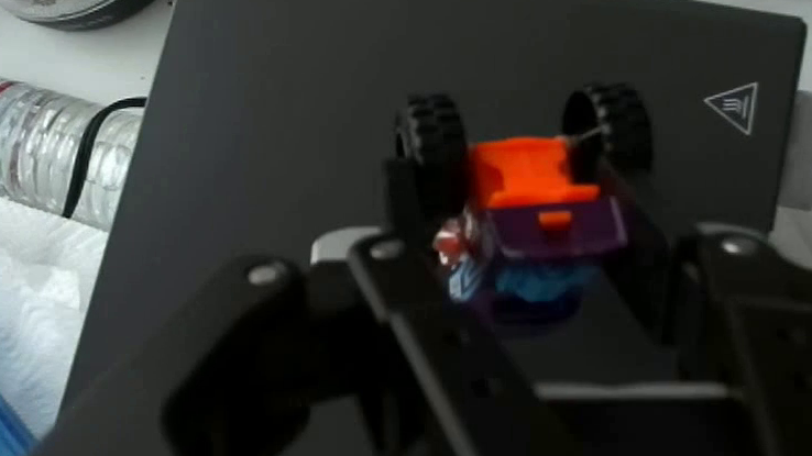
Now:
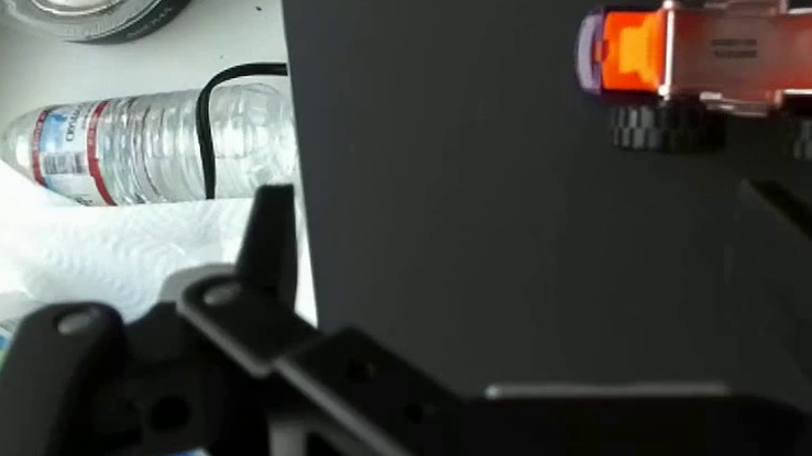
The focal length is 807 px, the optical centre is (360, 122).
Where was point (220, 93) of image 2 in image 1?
[119, 119]
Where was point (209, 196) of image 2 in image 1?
[66, 214]
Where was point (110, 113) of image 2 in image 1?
[8, 97]
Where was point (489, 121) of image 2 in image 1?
hidden
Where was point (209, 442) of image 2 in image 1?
on the gripper
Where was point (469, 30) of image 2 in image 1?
[305, 189]
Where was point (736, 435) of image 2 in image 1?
on the gripper
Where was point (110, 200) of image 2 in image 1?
out of view
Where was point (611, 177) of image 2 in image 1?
hidden
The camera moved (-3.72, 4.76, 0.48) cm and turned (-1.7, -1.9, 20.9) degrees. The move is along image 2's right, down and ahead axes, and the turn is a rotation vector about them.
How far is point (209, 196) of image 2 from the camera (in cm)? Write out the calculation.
Same point in image 1: (66, 214)
Lens distortion: small
Corrected for the turn = (66, 214) rotated by (1.7, 1.9, -20.9) degrees = (144, 282)
Parallax in y = 282 - 196 = 86 px
Pixels from centre = 282 - 122 = 160 px
Depth = (focal length * move down - pixels from centre * move ahead) / parallax = (807 * 4.76 - 160 * 0.48) / 86 = (3841.32 - 76.8) / 86 = 3764.52 / 86 = 43.8 cm
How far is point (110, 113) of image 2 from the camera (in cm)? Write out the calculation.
Same point in image 1: (8, 97)
Lens distortion: small
Corrected for the turn = (8, 97) rotated by (1.7, 1.9, -20.9) degrees = (49, 195)
Parallax in y = 195 - 113 = 82 px
Pixels from centre = 195 - 122 = 73 px
Depth = (focal length * move down - pixels from centre * move ahead) / parallax = (807 * 4.76 - 73 * 0.48) / 82 = (3841.32 - 35.04) / 82 = 3806.28 / 82 = 46.4 cm
